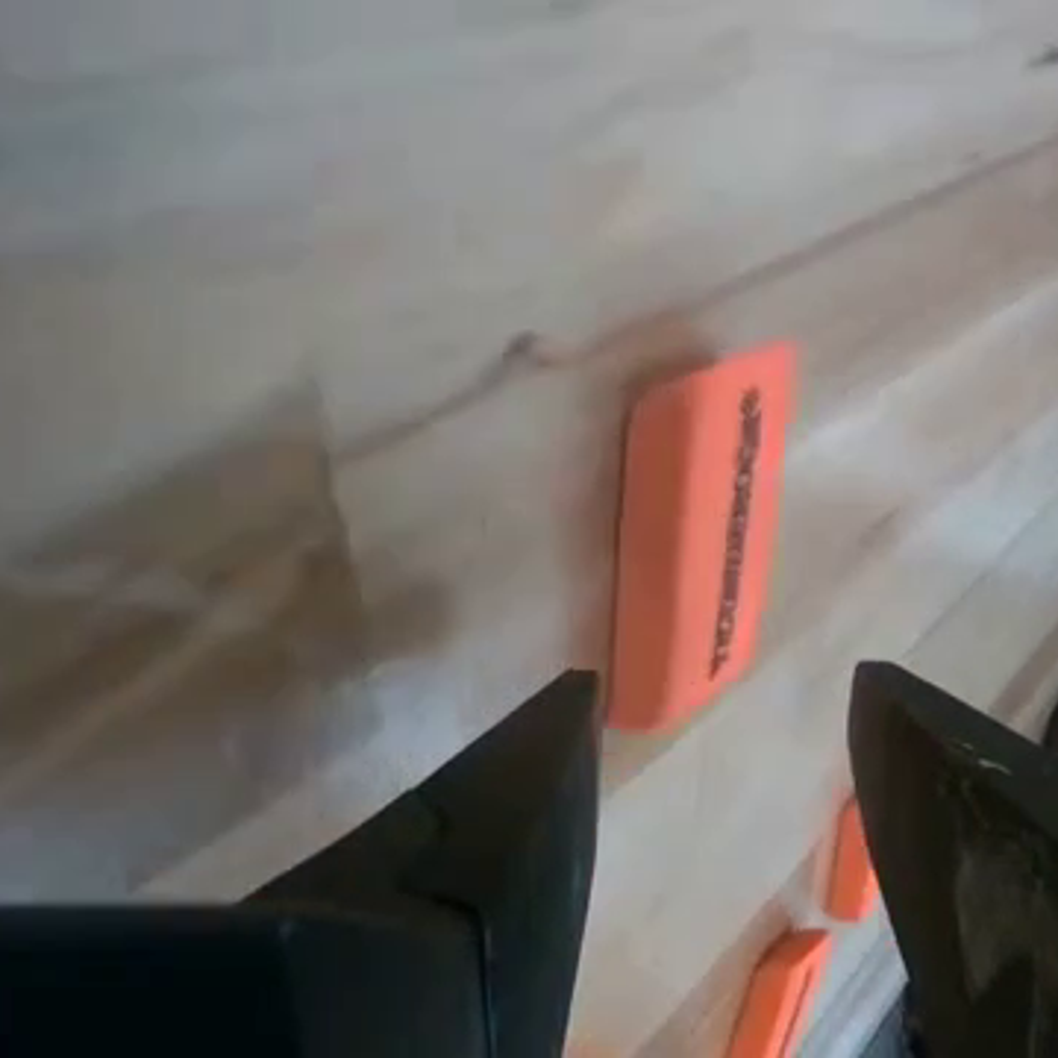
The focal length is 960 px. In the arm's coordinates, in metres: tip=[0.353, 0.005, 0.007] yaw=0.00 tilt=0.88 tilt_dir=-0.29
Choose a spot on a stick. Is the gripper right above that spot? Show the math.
Stick: at (703, 536)
Going straight down, the gripper lands at: (636, 648)
Offset right in the picture ≈ 0.010 m
Offset up in the picture ≈ 0.013 m
Picture right, in the arm's axes = (cos(yaw), sin(yaw)) = (cos(0.00), sin(0.00)) = (1.000, 0.000)
Picture up, in the arm's axes = (-sin(yaw), cos(yaw)) = (0.000, 1.000)
Move = offset right × picture right + offset up × picture up = 0.010 × (1.000, 0.000) + 0.013 × (0.000, 1.000) = (0.010, 0.013) m
New position = tip + move = (0.353, 0.005) + (0.010, 0.013) = (0.363, 0.018) m
Length of the move = √(0.010² + 0.013²) = 0.016 m
Lined up (within 0.02 m)? 0.016 < 0.02, so yes
